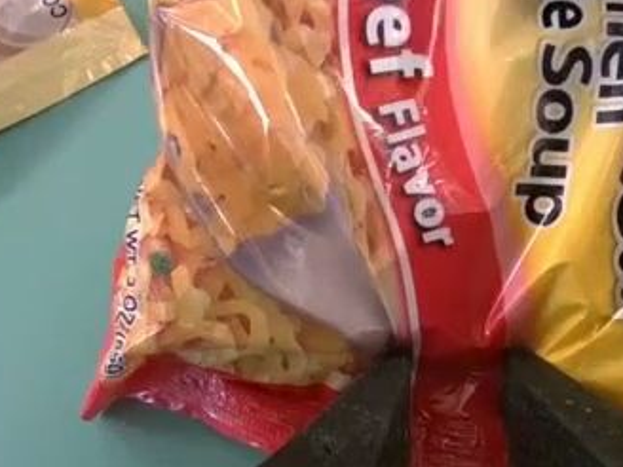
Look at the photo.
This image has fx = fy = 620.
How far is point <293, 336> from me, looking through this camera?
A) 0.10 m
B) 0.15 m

A) 0.10 m

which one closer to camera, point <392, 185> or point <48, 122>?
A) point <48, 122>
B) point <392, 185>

B) point <392, 185>

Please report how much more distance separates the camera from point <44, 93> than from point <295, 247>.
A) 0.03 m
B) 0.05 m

B) 0.05 m

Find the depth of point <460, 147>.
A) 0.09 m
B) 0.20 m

A) 0.09 m

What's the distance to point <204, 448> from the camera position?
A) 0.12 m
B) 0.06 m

A) 0.12 m

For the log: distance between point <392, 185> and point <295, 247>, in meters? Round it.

0.02 m

